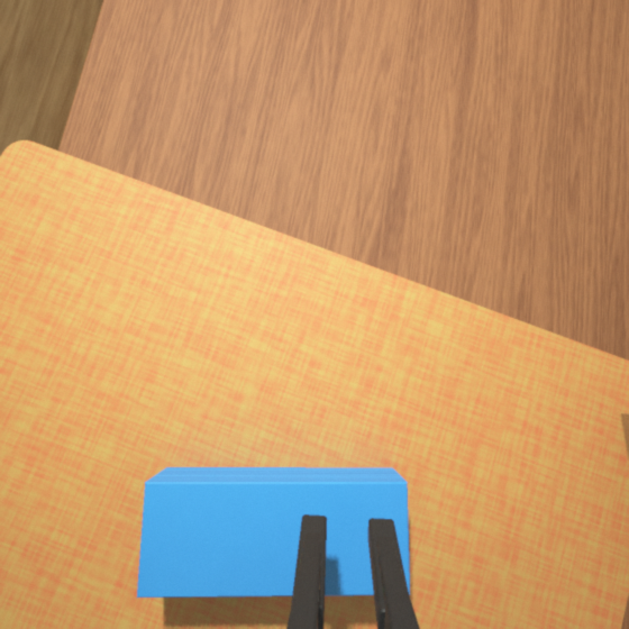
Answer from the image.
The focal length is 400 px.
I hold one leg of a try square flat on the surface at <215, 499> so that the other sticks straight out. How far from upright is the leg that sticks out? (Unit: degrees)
0
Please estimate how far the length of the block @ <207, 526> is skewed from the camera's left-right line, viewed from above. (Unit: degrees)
1
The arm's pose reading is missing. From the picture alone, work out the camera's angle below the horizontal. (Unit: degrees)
81
